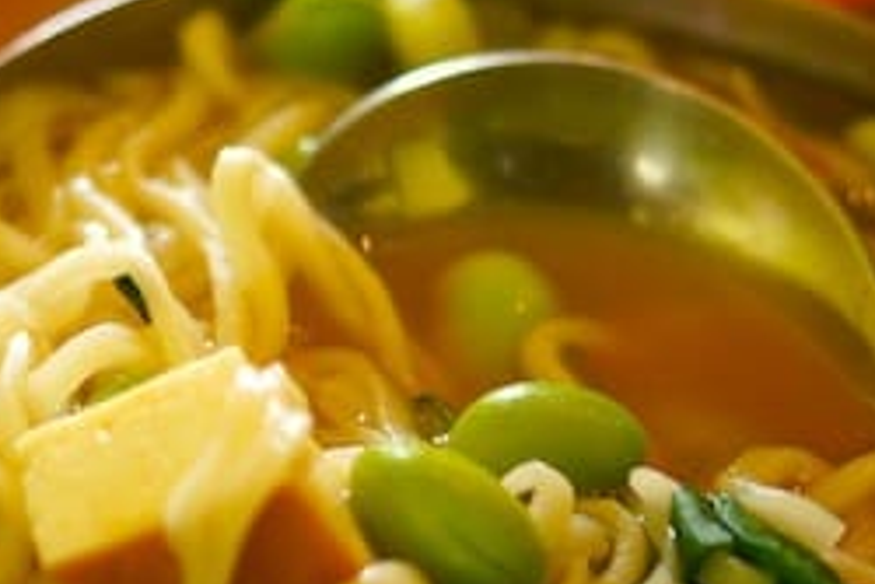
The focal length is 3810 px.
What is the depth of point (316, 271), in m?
0.35
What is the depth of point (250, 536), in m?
0.30
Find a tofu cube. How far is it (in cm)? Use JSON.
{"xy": [131, 508], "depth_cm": 29.8}
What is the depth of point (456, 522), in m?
0.31
